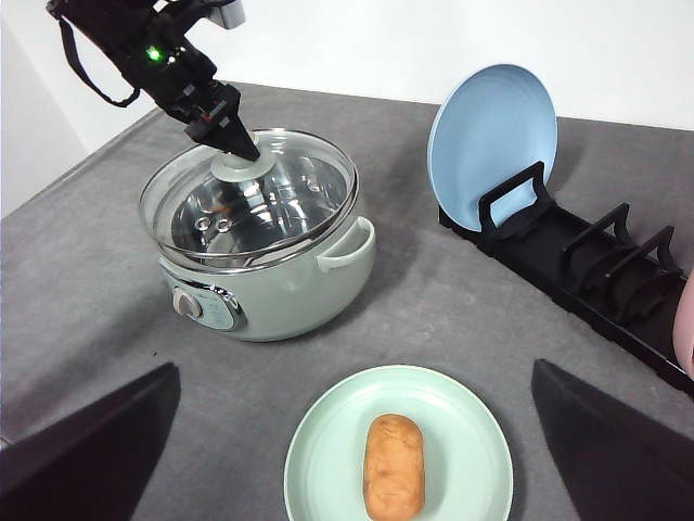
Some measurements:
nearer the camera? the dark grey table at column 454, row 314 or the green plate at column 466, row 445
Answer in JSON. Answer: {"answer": "green plate"}
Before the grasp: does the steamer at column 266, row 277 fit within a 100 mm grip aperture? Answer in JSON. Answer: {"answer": false}
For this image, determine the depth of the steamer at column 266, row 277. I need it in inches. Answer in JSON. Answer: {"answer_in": 19.1}
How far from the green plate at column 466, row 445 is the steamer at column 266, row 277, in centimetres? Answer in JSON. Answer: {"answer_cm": 24.7}
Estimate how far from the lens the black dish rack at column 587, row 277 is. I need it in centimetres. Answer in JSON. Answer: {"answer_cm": 54.3}
